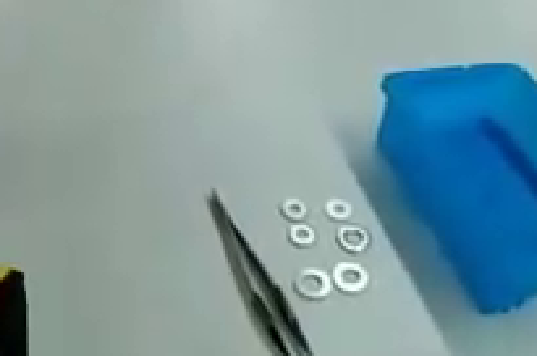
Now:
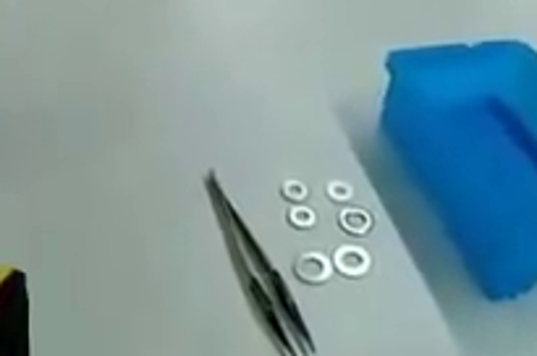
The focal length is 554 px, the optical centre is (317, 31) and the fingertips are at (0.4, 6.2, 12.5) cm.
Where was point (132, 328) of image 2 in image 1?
[136, 341]
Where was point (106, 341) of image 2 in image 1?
[110, 353]
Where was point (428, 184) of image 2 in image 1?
[424, 203]
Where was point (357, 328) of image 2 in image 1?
[356, 341]
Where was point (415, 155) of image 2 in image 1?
[411, 175]
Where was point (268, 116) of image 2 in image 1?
[268, 136]
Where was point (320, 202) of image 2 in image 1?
[319, 221]
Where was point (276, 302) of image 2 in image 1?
[277, 316]
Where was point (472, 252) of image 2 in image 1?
[467, 268]
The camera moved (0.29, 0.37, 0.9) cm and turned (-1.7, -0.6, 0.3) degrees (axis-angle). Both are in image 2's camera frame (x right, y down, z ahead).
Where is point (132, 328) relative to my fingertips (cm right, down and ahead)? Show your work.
Match in image 1: (136, 341)
Lens distortion: large, but it has little effect on this depth
With the camera's turn undone = (136, 341) rotated by (1.7, 0.6, -0.3) degrees = (147, 320)
Parallax in x = 147 - 132 = 15 px
Pixels from centre = 147 - 317 = -170 px
Depth = (focal length · move right - pixels from centre · move ahead) / parallax = (554 · 0.29 - (-170) · 0.9) / 15 = (160.66 - (-153)) / 15 = 313.66 / 15 = 20.9 cm
Right of the camera ≈ -8.2 cm
Down from the camera ≈ 13.1 cm
Offset = (right, down, depth) - fingertips = (-8.2, 13.1, 20.9) - (0.4, 6.2, 12.5) = (-8.6, 6.9, 8.4) cm
Would closing now pinch that exact spot? no
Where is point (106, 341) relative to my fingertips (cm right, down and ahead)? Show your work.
Match in image 1: (110, 353)
Lens distortion: large, but it has little effect on this depth
With the camera's turn undone = (110, 353) rotated by (1.7, 0.6, -0.3) degrees = (122, 331)
Parallax in x = 122 - 106 = 16 px
Pixels from centre = 122 - 317 = -195 px
Depth = (focal length · move right - pixels from centre · move ahead) / parallax = (554 · 0.29 - (-195) · 0.9) / 16 = (160.66 - (-175.5)) / 16 = 336.16 / 16 = 21.0 cm
Right of the camera ≈ -9.7 cm
Down from the camera ≈ 14.1 cm
Offset = (right, down, depth) - fingertips = (-9.7, 14.1, 21.0) - (0.4, 6.2, 12.5) = (-10.1, 7.9, 8.5) cm
Would closing now pinch that exact spot? no
